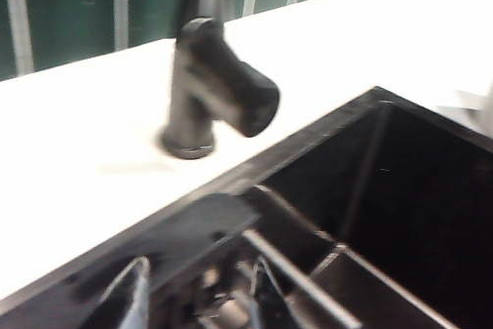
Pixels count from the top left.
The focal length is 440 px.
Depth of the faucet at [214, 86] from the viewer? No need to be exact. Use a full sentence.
The faucet at [214, 86] has a depth from the camera of 0.26 metres.
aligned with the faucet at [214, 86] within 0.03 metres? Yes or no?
no
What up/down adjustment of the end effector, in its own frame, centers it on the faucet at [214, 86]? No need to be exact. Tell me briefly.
Go 0.04 metres down.
